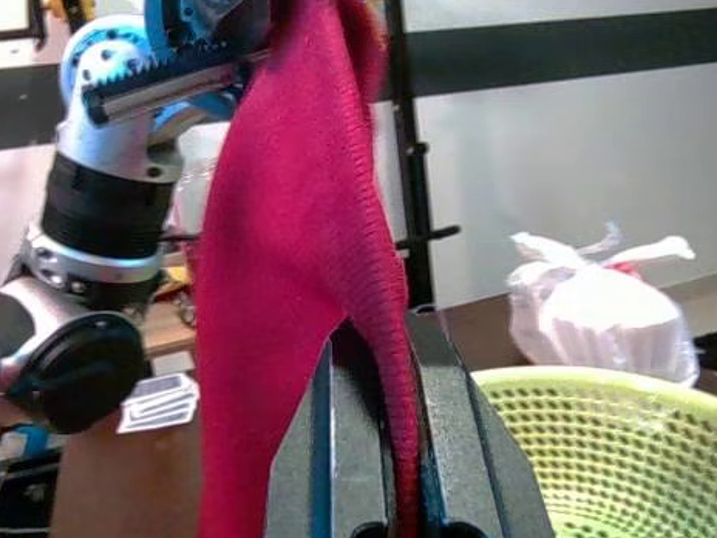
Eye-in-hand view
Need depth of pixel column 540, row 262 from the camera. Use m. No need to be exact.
0.70
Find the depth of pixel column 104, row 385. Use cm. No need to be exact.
30
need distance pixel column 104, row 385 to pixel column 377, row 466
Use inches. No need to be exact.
11
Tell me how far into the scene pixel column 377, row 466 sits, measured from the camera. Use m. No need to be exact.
0.07
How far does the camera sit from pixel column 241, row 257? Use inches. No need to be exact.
5
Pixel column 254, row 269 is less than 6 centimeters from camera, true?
No
